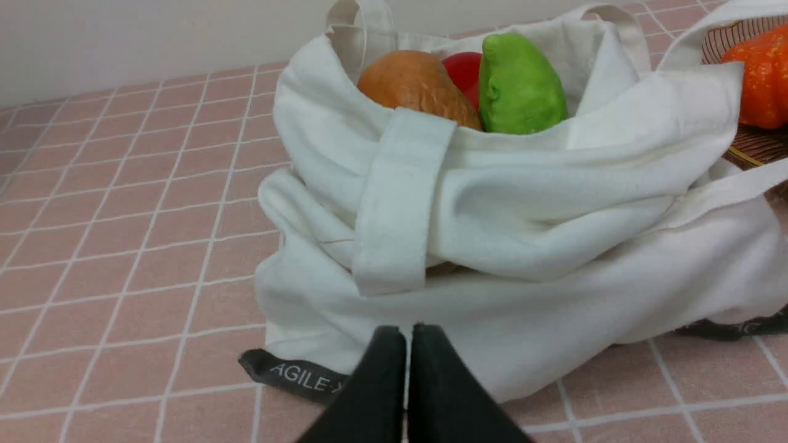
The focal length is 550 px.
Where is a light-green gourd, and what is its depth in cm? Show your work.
Location: (521, 90)
Edges: (479, 83), (561, 83)
Size in pixels = 561 - 479 = 82 px
Physical size ≈ 3.8 cm
Distance = focal length × physical size / size in pixels = 550 × 3.8 / 82 = 25.5 cm
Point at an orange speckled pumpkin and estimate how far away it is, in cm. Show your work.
Location: (761, 51)
Edges: (754, 37), (754, 125)
Size in pixels = 125 - 37 = 88 px
Physical size ≈ 5.7 cm
Distance = focal length × physical size / size in pixels = 550 × 5.7 / 88 = 35.6 cm
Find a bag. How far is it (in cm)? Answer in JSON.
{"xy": [606, 231], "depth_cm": 19.9}
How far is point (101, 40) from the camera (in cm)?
51.9
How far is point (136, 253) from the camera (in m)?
0.362
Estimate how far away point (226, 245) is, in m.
0.357
